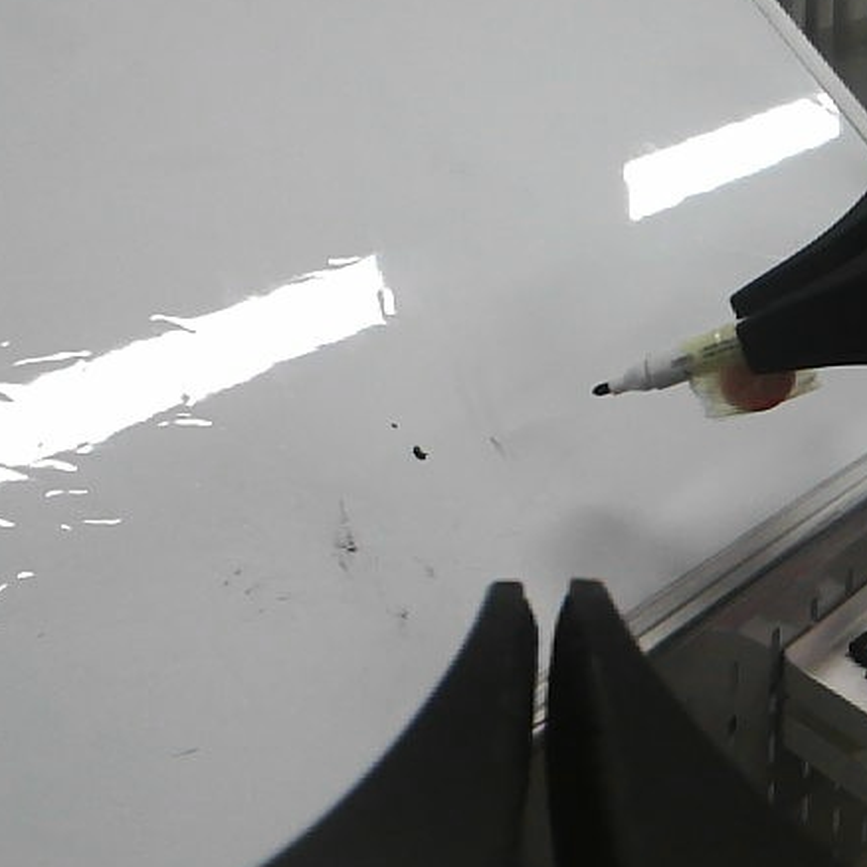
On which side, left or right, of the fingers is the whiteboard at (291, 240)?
left
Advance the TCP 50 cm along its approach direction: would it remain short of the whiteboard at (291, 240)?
no
